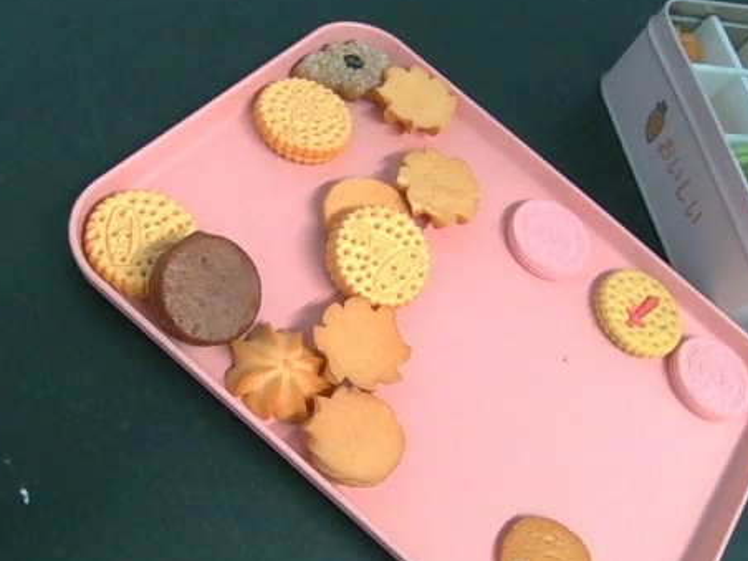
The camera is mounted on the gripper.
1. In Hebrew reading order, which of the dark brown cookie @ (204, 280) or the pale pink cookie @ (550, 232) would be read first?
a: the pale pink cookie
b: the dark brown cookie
a
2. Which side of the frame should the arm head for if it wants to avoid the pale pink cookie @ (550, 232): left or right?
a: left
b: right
a
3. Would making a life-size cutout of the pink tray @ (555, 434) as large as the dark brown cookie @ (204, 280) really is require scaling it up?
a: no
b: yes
a
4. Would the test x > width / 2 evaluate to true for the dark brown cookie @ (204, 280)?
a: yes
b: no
b
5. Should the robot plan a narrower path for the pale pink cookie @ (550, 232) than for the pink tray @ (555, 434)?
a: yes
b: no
a
